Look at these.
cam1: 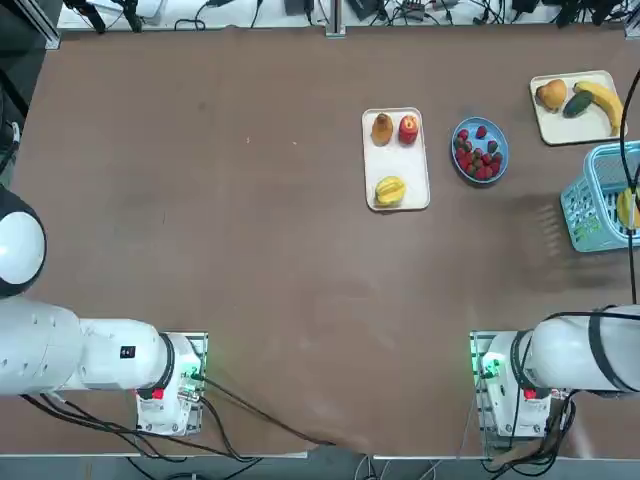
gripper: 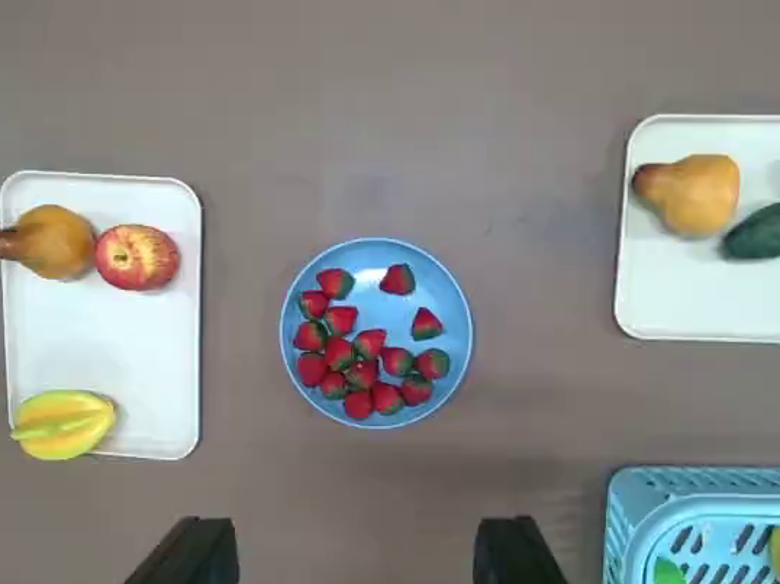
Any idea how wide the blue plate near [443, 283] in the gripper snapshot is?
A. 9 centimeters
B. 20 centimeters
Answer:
B
